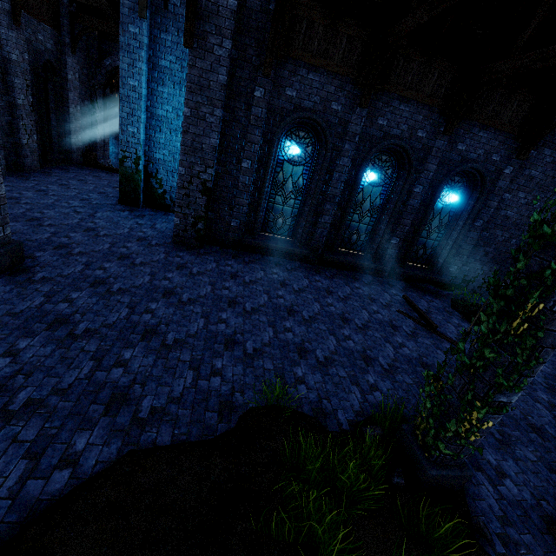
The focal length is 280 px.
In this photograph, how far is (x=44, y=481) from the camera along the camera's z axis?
288 cm

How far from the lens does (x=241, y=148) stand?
8.61m

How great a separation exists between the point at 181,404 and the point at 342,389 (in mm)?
2814

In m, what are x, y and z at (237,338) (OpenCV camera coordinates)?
(-0.82, 1.23, 5.68)

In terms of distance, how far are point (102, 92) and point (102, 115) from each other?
51.6 inches

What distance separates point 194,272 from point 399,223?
7.51 m

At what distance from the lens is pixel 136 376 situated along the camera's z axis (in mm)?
4277

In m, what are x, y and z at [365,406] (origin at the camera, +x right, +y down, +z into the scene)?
(1.53, 2.25, 4.88)

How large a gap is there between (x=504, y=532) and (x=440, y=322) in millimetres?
5977

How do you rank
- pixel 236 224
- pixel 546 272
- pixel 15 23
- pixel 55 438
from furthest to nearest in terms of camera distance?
1. pixel 15 23
2. pixel 236 224
3. pixel 55 438
4. pixel 546 272

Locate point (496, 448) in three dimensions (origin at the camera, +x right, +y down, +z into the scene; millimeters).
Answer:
(3727, 2912, 4742)

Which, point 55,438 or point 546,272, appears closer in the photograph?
point 546,272

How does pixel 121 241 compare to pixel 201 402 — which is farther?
pixel 121 241

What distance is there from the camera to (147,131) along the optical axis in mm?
10672

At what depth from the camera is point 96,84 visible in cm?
1658

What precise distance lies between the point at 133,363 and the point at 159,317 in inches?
51.8

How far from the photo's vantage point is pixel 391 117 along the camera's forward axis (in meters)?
8.70

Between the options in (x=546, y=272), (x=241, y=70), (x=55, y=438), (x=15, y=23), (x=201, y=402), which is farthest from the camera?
(x=15, y=23)

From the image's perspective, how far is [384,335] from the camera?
720cm

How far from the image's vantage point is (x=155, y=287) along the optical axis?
6.58 metres

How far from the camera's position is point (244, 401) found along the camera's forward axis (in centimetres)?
435

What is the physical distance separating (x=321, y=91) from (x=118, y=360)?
341 inches

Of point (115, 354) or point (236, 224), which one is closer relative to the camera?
point (115, 354)
